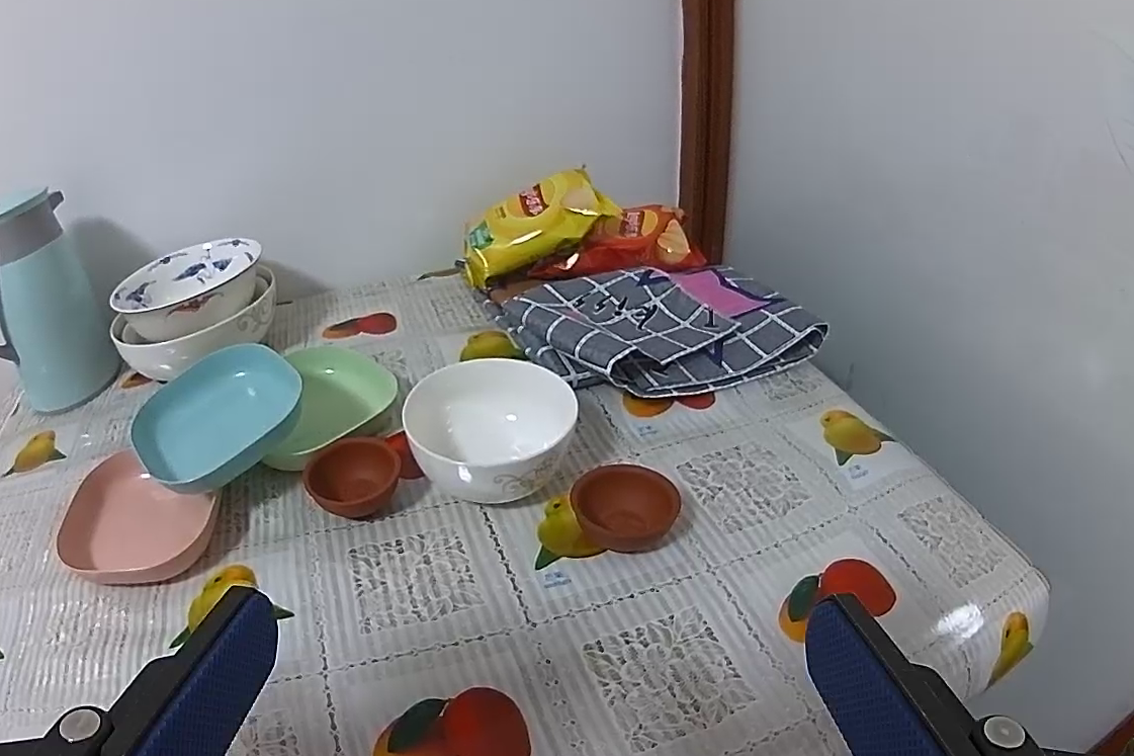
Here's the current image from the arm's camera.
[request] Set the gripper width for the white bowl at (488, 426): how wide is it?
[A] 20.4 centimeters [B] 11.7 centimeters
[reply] B
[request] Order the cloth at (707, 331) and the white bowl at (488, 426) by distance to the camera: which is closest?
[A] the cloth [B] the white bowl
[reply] B
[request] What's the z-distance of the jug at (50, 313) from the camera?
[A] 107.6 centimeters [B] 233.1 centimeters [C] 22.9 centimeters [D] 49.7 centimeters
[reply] D
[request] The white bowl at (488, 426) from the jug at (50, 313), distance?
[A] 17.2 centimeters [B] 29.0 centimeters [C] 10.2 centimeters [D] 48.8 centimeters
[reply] D
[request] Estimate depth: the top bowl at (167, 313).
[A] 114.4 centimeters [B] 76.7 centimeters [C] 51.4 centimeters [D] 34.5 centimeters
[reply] C
